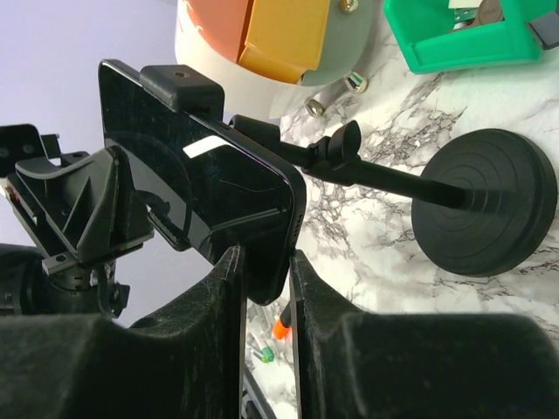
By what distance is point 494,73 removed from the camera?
0.885 ft

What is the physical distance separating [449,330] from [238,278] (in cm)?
8.0

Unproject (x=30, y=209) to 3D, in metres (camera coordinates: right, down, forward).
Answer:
(-0.183, -0.002, 0.245)

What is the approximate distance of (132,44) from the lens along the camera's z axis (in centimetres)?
71.9

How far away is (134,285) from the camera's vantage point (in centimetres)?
73.5

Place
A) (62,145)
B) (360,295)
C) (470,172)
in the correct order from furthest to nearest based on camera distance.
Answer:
(62,145) > (360,295) > (470,172)

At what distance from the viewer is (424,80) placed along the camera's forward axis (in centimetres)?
34.6

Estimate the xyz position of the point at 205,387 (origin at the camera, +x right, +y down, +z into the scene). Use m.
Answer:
(-0.015, 0.033, 0.065)

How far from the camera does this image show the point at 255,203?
0.132 m

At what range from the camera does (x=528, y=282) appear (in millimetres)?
218

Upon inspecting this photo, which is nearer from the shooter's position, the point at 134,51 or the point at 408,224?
the point at 408,224

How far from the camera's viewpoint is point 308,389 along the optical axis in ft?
0.208

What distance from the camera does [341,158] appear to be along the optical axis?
0.572ft

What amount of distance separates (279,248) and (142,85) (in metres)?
0.101

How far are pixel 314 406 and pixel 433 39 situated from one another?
300mm

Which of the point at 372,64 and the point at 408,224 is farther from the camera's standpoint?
the point at 372,64

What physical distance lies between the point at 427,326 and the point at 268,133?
0.156 meters
